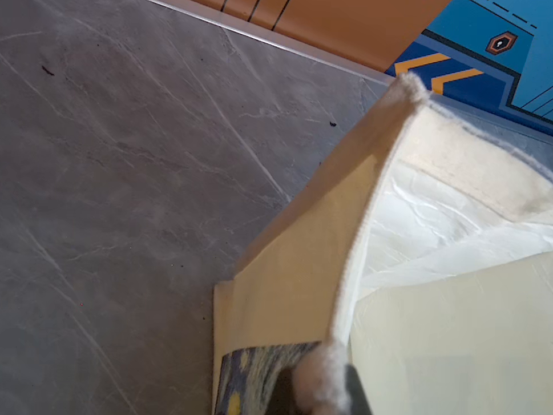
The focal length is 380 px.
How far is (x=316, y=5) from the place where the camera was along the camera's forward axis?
0.498 m

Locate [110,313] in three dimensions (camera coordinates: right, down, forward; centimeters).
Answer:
(-12.4, 7.4, 31.8)

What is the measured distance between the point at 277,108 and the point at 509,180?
343 millimetres

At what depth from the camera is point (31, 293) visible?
0.994 ft

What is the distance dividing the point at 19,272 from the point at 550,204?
0.339m

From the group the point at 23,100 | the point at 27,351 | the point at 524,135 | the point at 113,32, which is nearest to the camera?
the point at 27,351

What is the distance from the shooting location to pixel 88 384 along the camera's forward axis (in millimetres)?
299

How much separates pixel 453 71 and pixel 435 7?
15.7 centimetres

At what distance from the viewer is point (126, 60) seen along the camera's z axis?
0.396 metres

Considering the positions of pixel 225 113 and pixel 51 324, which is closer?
pixel 51 324

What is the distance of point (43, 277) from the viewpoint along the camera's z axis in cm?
30.9

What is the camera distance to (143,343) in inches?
12.59

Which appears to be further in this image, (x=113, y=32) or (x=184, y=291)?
(x=113, y=32)

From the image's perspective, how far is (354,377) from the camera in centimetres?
9.0

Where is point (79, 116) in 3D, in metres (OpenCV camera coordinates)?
(-0.172, -0.078, 0.358)

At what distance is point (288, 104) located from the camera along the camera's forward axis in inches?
18.31

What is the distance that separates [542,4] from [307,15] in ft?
1.143

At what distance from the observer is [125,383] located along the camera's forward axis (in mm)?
307

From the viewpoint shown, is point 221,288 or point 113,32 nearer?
point 221,288

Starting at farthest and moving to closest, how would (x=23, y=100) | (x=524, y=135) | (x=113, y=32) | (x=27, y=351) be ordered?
(x=524, y=135)
(x=113, y=32)
(x=23, y=100)
(x=27, y=351)

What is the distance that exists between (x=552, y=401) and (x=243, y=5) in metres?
0.499

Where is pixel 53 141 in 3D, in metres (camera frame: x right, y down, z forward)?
(-0.184, -0.054, 0.343)

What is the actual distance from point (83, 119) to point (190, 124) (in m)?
0.094
